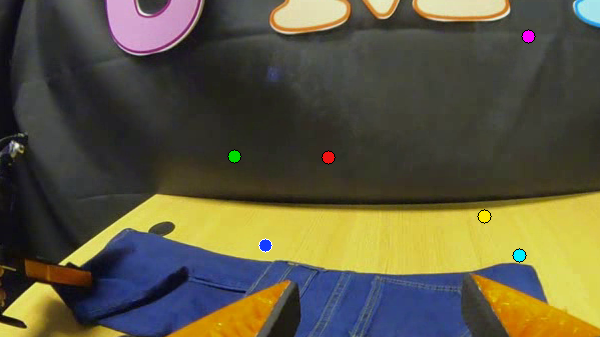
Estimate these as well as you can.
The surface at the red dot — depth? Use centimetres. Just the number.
55.8
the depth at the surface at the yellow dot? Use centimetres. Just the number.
47.5
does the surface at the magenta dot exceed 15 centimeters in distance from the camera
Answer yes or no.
yes
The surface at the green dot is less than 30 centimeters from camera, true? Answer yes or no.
no
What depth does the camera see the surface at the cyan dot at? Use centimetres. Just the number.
36.1
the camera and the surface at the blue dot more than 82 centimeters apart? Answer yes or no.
no
